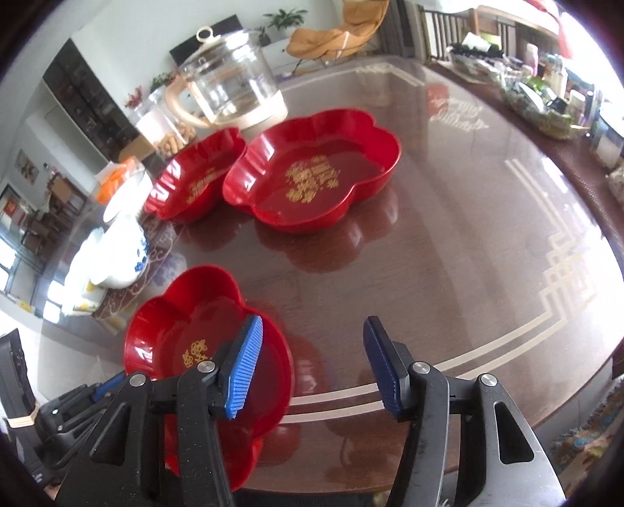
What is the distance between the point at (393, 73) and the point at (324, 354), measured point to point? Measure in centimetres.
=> About 51.8 cm.
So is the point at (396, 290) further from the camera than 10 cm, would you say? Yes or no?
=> yes
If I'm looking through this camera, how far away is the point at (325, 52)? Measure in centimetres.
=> Roughly 126.0 cm.
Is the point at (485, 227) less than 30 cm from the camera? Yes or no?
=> yes
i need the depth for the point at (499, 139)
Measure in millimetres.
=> Roughly 204 mm.
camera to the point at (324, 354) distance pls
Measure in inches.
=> 6.4 in or so.
